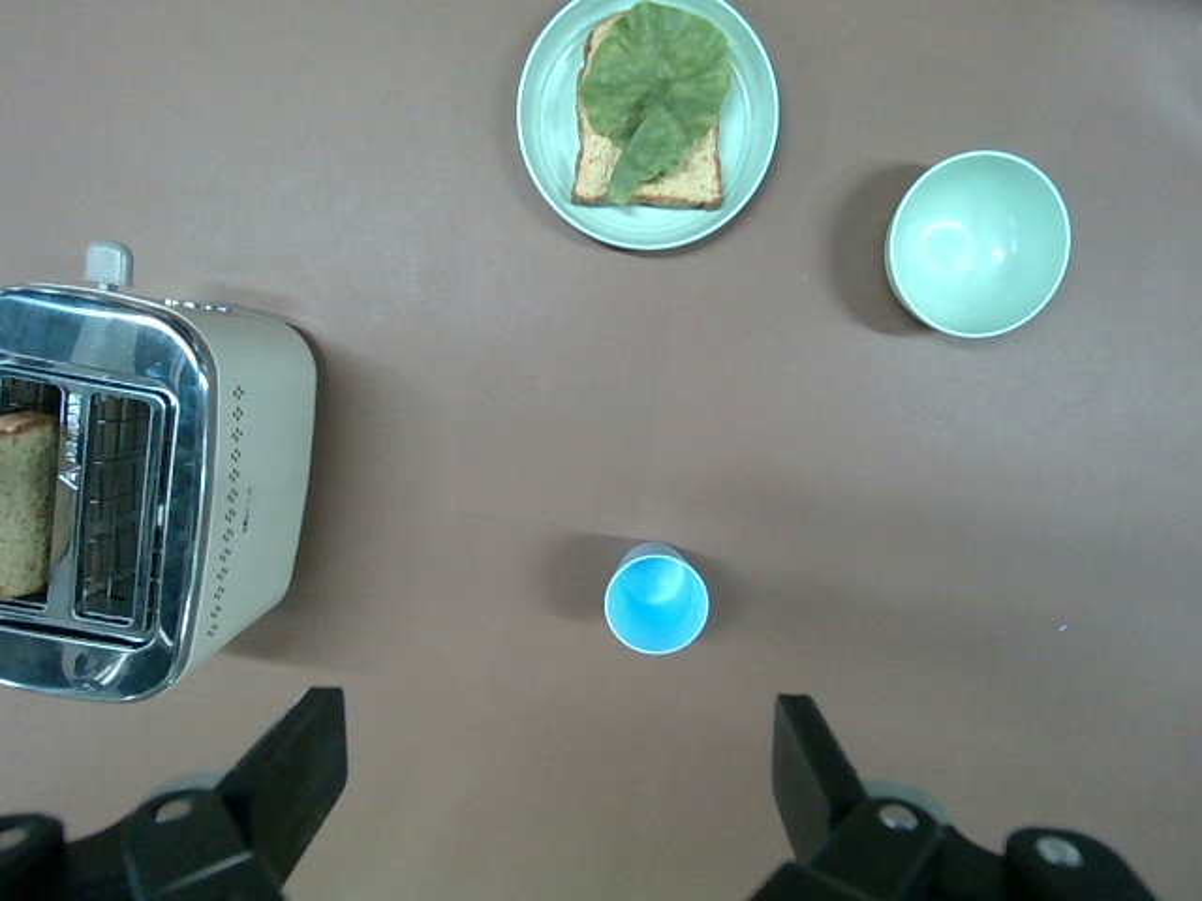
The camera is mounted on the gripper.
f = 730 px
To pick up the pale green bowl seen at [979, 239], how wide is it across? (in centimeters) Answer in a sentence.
The breadth of the pale green bowl seen at [979, 239] is about 13.3 cm.
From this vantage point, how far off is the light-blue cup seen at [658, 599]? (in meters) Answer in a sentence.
In this image, the depth of the light-blue cup seen at [658, 599] is roughly 0.608 m.
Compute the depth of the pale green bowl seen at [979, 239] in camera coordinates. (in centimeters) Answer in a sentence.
From the lens, the pale green bowl seen at [979, 239] is about 57.5 cm away.
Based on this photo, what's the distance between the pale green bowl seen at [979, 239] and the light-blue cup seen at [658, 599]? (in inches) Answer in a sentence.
From the pale green bowl seen at [979, 239] to the light-blue cup seen at [658, 599] it is 15.3 in.
